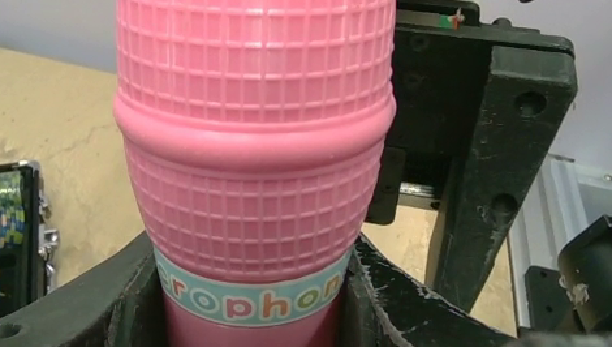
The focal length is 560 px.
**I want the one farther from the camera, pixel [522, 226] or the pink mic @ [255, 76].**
pixel [522, 226]

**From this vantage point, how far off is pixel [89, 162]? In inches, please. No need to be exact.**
24 in

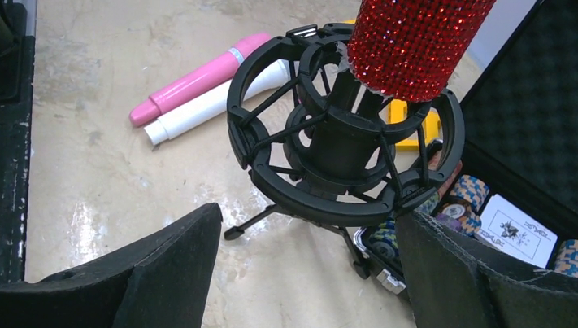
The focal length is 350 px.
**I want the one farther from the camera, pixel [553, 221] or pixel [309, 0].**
pixel [309, 0]

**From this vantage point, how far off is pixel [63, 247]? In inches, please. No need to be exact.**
15 in

